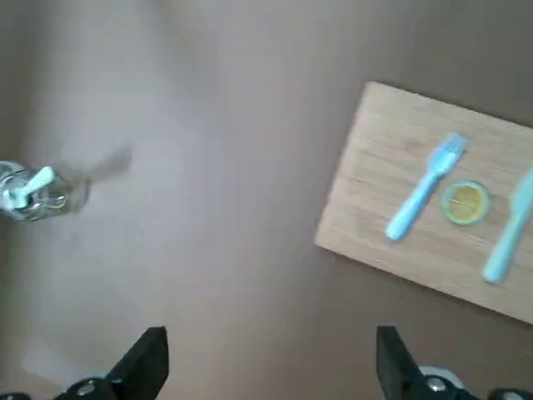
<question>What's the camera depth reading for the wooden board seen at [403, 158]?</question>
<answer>19.0 inches</answer>
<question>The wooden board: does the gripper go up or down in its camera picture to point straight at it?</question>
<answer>up</answer>
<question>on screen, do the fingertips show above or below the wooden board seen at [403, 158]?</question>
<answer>below</answer>
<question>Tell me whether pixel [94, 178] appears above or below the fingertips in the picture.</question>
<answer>above</answer>
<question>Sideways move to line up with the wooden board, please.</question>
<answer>6.1 inches to the right</answer>
